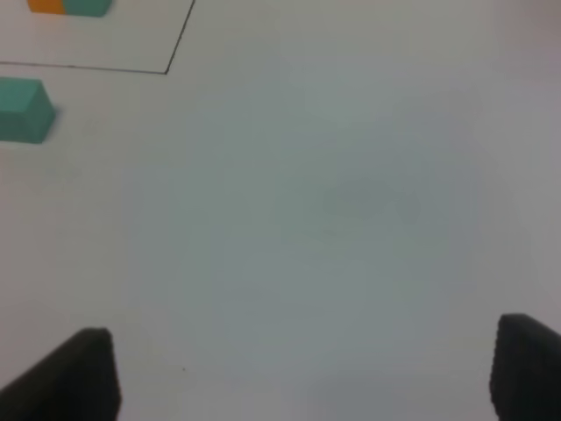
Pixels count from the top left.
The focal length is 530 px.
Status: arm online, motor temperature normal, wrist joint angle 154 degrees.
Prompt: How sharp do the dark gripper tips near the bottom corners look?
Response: Blurry and out of focus

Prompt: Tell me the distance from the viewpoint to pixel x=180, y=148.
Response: about 47.5 cm

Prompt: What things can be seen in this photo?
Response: Some colored blocks, a pale surface with thin dark lines, and two dark gripper tips.

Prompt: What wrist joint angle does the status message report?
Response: 154 degrees

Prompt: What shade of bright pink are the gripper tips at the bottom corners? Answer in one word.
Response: Black

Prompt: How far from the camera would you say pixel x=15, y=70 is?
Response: about 53.2 cm

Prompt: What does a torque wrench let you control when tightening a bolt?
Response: How much torque is applied

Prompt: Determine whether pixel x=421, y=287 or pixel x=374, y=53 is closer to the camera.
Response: pixel x=421, y=287

